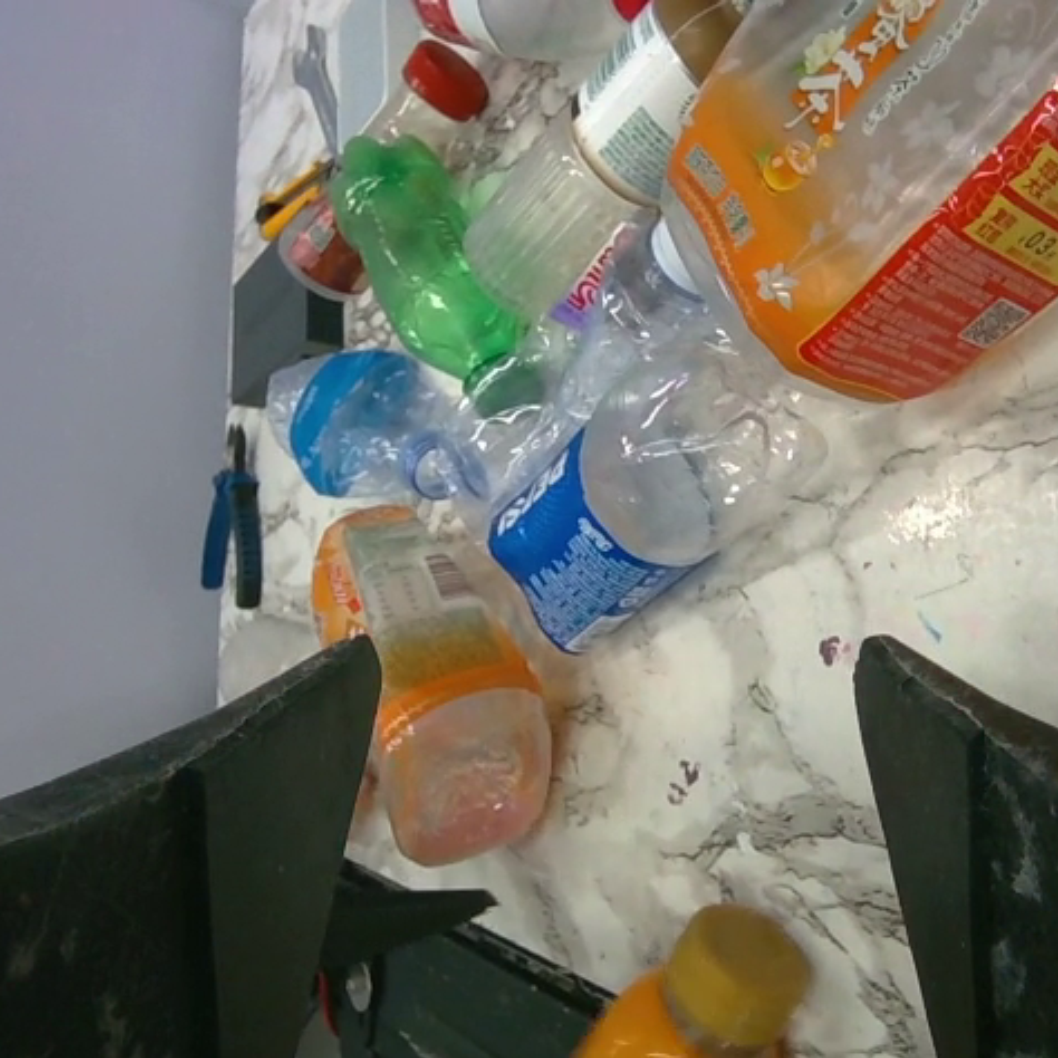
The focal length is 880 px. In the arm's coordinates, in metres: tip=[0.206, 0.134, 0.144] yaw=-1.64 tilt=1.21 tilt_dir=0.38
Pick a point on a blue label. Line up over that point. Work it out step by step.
Blue label: pixel (583, 585)
Going straight down, the gripper lands at: (1000, 651)
Offset right in the image ≈ -0.133 m
Offset up in the image ≈ 0.025 m
Image right, in the arm's axes = (cos(yaw), sin(yaw)) = (cos(-1.64), sin(-1.64)) = (-0.069, -0.998)
Image up, in the arm's axes = (-sin(yaw), cos(yaw)) = (0.998, -0.069)
Move = offset right · image right + offset up · image up = -0.133 · (-0.069, -0.998) + 0.025 · (0.998, -0.069) = (0.034, 0.131) m
New position = tip + move = (0.206, 0.134) + (0.034, 0.131) = (0.240, 0.265) m
Length of the move = √(0.034² + 0.131²) = 0.135 m
Lined up already (within 0.02 m)? 0.135 ≥ 0.02, so no
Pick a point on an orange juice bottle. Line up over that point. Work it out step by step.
Orange juice bottle: pixel (458, 735)
Going straight down, the gripper lands at: (1000, 651)
Offset right in the image ≈ -0.182 m
Offset up in the image ≈ -0.029 m
Image right, in the arm's axes = (cos(yaw), sin(yaw)) = (cos(-1.64), sin(-1.64)) = (-0.069, -0.998)
Image up, in the arm's axes = (-sin(yaw), cos(yaw)) = (0.998, -0.069)
Move = offset right · image right + offset up · image up = -0.182 · (-0.069, -0.998) + (-0.029) · (0.998, -0.069) = (-0.016, 0.184) m
New position = tip + move = (0.206, 0.134) + (-0.016, 0.184) = (0.190, 0.318) m
Length of the move = √((-0.016)² + 0.184²) = 0.185 m
Lined up already (within 0.02 m)? 0.185 ≥ 0.02, so no
